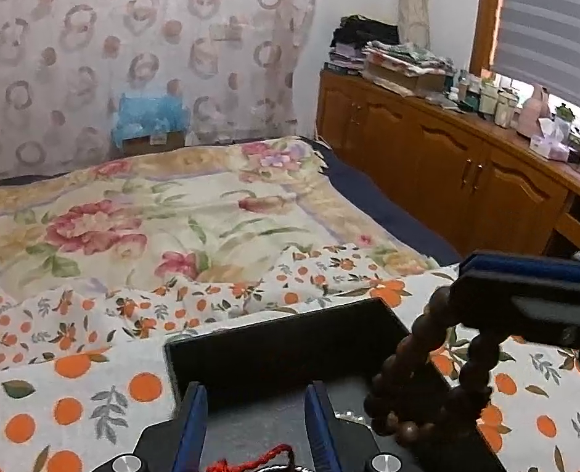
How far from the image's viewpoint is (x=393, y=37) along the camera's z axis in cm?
184.8

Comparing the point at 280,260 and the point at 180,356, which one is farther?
the point at 280,260

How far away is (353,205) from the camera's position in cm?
109.6

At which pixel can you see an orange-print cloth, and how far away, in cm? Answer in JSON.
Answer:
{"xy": [23, 434], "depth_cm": 16.2}

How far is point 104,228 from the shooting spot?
874mm

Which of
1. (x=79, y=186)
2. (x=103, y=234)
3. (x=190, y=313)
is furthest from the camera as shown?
(x=79, y=186)

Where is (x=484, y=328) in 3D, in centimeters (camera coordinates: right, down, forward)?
(6.1, 2.6, 10.4)

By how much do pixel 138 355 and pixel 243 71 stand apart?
75.39 inches

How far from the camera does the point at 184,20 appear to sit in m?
1.632

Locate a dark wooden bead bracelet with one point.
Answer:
[436, 372]

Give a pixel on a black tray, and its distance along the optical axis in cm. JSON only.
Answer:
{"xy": [257, 347], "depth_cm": 19.4}

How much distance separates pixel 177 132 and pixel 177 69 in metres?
0.347

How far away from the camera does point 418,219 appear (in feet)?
5.407

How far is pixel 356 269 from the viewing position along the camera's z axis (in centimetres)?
81.2

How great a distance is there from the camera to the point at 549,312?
0.087 meters

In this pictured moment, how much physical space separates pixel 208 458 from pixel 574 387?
303mm

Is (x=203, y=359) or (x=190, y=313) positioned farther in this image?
(x=190, y=313)

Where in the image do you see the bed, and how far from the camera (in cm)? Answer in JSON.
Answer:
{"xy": [134, 223], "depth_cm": 90.1}

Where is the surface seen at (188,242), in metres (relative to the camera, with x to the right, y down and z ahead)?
(-0.232, 0.013, 0.848)

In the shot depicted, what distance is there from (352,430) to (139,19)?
1.967 m

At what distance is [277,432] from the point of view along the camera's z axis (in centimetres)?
19.6
